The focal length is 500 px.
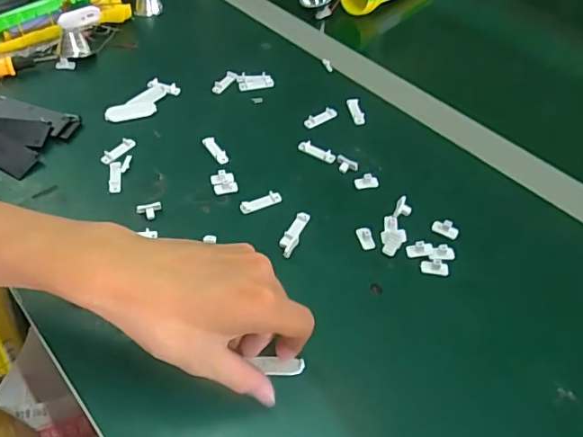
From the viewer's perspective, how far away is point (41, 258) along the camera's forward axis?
0.263 meters

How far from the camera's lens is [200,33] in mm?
622

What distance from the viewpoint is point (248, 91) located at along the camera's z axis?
0.547m

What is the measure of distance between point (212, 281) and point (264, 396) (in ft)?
0.300

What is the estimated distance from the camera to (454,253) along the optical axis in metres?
0.415

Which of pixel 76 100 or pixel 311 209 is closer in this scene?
pixel 311 209

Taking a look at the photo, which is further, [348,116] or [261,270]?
[348,116]

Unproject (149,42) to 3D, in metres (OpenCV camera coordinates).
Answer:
(-0.176, -0.219, 0.614)

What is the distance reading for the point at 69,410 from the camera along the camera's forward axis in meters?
0.605

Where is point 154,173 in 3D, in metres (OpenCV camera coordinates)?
(-0.128, -0.043, 0.463)

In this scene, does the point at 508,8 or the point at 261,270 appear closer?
the point at 261,270

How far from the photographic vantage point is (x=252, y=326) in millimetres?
277

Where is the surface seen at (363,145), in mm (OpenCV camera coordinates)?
(69, -72, 499)

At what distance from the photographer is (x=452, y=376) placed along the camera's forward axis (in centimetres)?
35.3

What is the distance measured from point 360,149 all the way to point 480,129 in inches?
5.15

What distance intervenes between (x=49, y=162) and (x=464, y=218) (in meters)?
0.379

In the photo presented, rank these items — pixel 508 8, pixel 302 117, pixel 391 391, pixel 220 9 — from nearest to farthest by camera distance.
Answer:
pixel 391 391
pixel 302 117
pixel 220 9
pixel 508 8

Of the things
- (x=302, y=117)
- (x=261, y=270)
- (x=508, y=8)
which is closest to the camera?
(x=261, y=270)

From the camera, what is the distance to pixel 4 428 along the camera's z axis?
0.829m

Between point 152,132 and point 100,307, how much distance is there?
0.271 metres

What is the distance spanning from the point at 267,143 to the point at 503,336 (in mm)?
267

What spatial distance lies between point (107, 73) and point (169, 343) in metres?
0.396

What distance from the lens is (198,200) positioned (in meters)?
0.438
